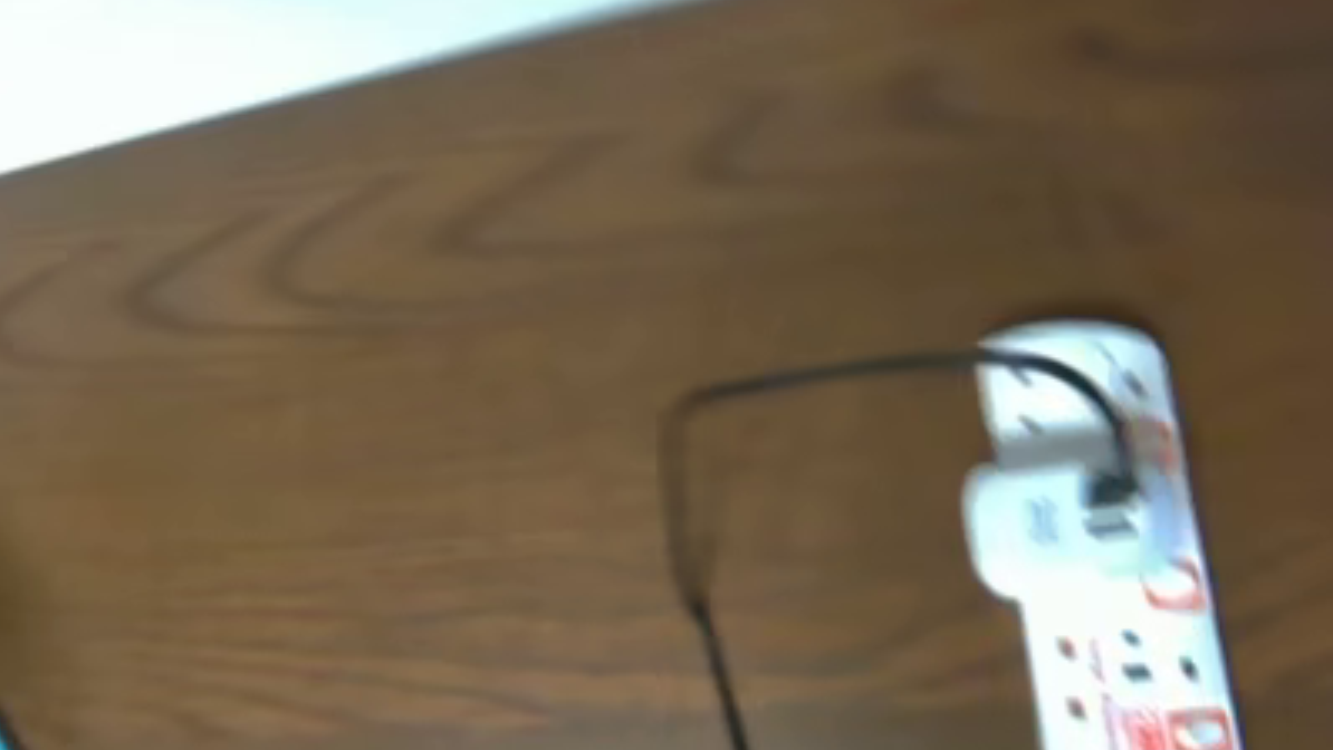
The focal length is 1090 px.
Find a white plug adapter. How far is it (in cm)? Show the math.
Location: (1043, 537)
Edges: (1067, 462), (1074, 582)
Size in pixels = √((1074 - 1067)² + (582 - 462)²) = 120 px
Real size ≈ 4.3 cm
Distance = focal length × real size / size in pixels = 1090 × 4.3 / 120 = 39.1 cm
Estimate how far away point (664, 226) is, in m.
0.524
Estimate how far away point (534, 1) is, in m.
0.546
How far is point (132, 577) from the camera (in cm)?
59.1
